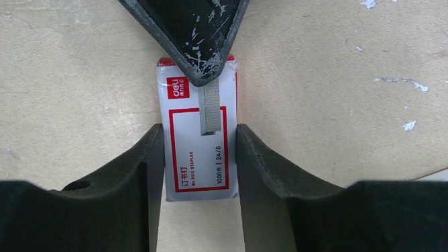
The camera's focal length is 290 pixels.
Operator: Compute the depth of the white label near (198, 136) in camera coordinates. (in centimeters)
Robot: Approximately 14 centimetres.
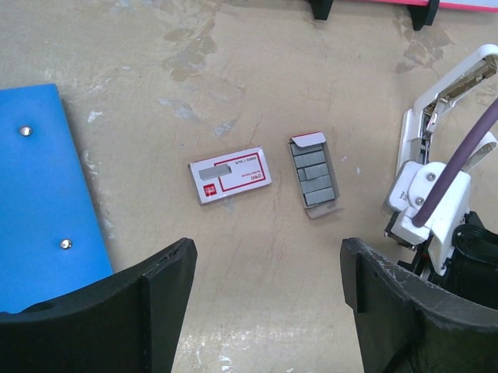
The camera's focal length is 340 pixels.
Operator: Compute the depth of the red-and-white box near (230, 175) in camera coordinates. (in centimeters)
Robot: Approximately 30 centimetres.
